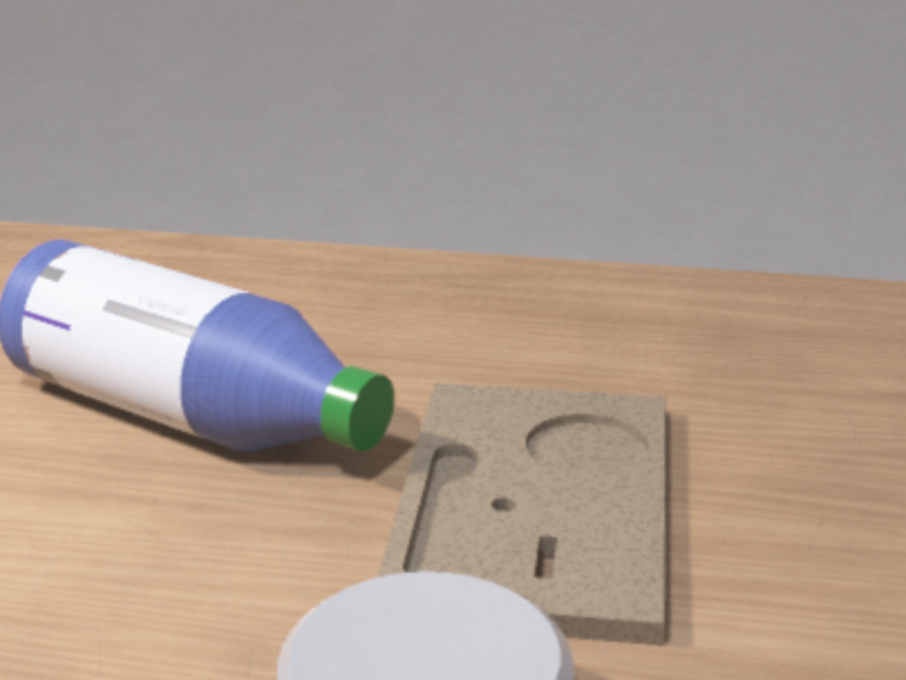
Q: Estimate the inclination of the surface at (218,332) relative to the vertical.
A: 57 deg.
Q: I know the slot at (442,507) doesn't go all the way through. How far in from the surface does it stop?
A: 6 millimetres.
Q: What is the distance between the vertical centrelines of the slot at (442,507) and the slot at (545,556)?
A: 47 millimetres.
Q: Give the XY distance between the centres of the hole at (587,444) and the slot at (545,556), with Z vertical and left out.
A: 78 millimetres.
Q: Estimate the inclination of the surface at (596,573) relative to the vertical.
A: 90 deg.
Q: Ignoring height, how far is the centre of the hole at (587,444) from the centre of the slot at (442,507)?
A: 71 millimetres.
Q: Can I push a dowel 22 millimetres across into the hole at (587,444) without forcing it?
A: Yes.
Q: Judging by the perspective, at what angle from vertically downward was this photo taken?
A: 63 deg.
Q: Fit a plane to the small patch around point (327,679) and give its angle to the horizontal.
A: 0 deg.
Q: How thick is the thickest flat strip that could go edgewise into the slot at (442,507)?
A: 18 millimetres.
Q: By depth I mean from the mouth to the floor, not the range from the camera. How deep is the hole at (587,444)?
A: 4 millimetres.
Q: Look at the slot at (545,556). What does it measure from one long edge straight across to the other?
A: 6 millimetres.
